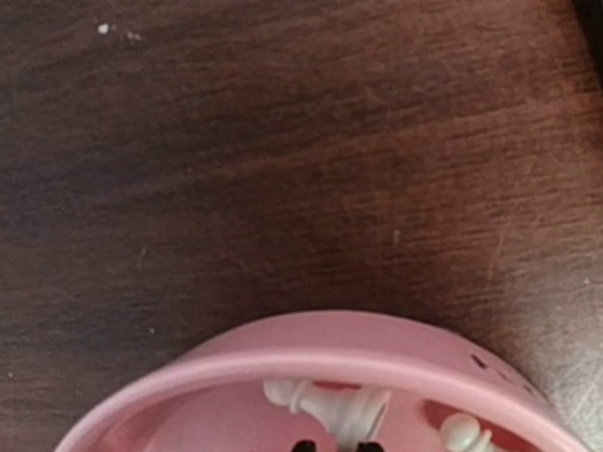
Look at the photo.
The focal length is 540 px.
Input: So how far away from us is pixel (469, 271) in this picture, in centimetres? Round it.
Output: about 11 cm
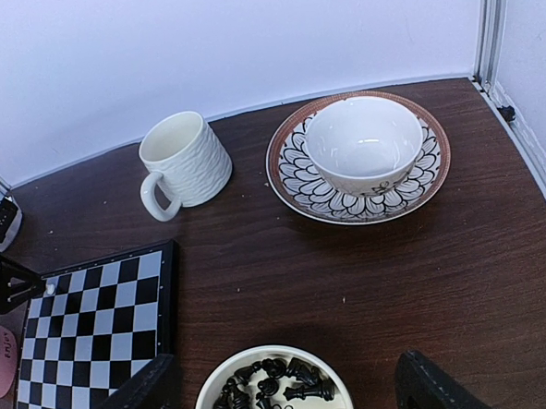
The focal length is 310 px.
Input: So how far away from us is pixel (464, 157) in this picture, in centimetres? Round it.
Output: about 33 cm
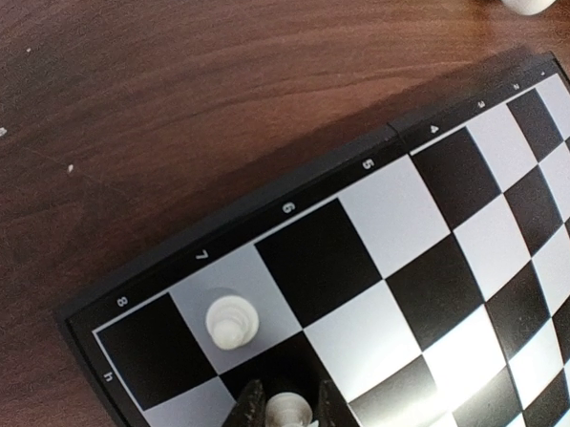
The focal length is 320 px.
Input: So how far away from us is pixel (263, 245) in this picture, in centimetres? Round it.
Output: about 10 cm
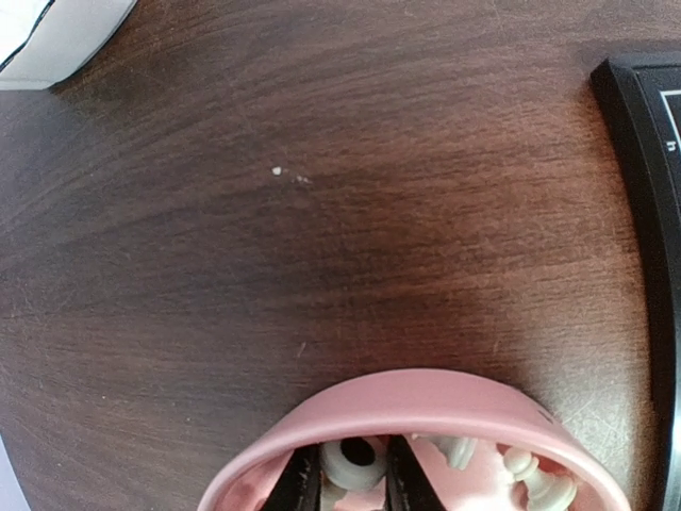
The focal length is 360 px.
Input: So how far away from us is pixel (285, 209) in this picture, in centimetres? Round it.
Output: about 11 cm
